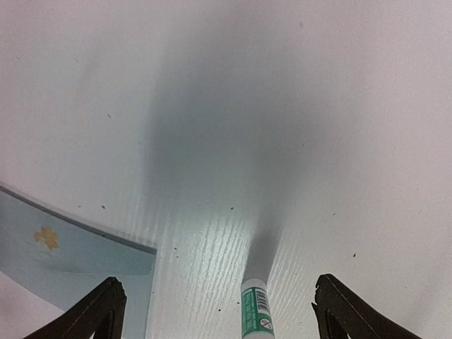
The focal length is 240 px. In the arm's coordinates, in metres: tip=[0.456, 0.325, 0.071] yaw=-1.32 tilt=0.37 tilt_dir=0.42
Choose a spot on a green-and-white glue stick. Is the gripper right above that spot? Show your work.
Green-and-white glue stick: at (256, 318)
Going straight down, the gripper lands at: (226, 233)
Offset right in the image: about 0.020 m
Offset up in the image: about -0.040 m
Image right, in the arm's axes = (cos(yaw), sin(yaw)) = (cos(-1.32), sin(-1.32)) = (0.248, -0.969)
Image up, in the arm's axes = (-sin(yaw), cos(yaw)) = (0.969, 0.248)
Move = offset right * image right + offset up * image up = 0.020 * (0.248, -0.969) + (-0.040) * (0.969, 0.248) = (-0.034, -0.029) m
Target = tip + move = (0.456, 0.325) + (-0.034, -0.029) = (0.422, 0.296) m
Distance to move = sqrt((-0.034)^2 + (-0.029)^2) = 0.045 m
Lined up (within 0.02 m)? 0.045 >= 0.02, so no
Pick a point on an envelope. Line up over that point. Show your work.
Envelope: at (55, 259)
Going straight down, the gripper lands at: (226, 233)
Offset right in the image: about -0.158 m
Offset up in the image: about -0.038 m
Image right, in the arm's axes = (cos(yaw), sin(yaw)) = (cos(-1.32), sin(-1.32)) = (0.248, -0.969)
Image up, in the arm's axes = (-sin(yaw), cos(yaw)) = (0.969, 0.248)
Move = offset right * image right + offset up * image up = -0.158 * (0.248, -0.969) + (-0.038) * (0.969, 0.248) = (-0.076, 0.144) m
Target = tip + move = (0.456, 0.325) + (-0.076, 0.144) = (0.380, 0.469) m
Distance to move = sqrt((-0.076)^2 + 0.144^2) = 0.163 m
Already lined up (within 0.02 m)? 0.163 >= 0.02, so no
